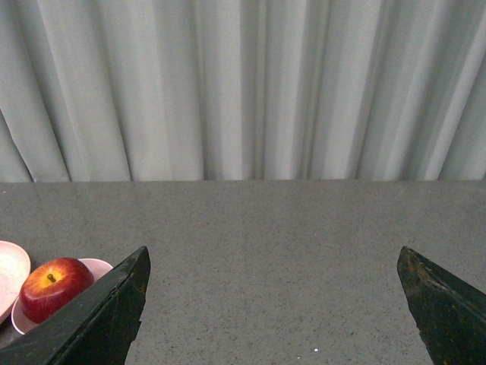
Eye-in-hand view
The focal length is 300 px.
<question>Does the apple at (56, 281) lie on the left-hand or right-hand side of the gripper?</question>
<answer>Left for the apple at (56, 281).</answer>
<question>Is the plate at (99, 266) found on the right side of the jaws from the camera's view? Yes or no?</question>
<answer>No</answer>
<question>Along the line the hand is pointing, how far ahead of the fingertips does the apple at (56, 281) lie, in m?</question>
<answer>About 0.176 meters.</answer>
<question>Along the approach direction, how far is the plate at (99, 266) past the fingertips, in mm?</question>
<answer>It's 242 millimeters.</answer>
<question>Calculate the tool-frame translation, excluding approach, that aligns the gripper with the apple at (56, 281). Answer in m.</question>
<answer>Shift 0.232 meters to the left and 0.209 meters down.</answer>
